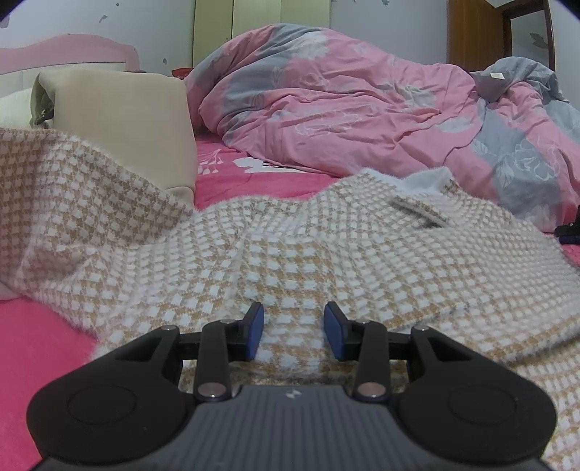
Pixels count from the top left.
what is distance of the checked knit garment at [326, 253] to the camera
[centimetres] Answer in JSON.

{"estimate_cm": 19.4}

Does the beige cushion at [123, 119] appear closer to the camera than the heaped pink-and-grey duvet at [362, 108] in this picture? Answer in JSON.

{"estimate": true}

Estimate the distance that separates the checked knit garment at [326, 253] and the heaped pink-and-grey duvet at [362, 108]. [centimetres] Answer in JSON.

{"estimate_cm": 44.5}

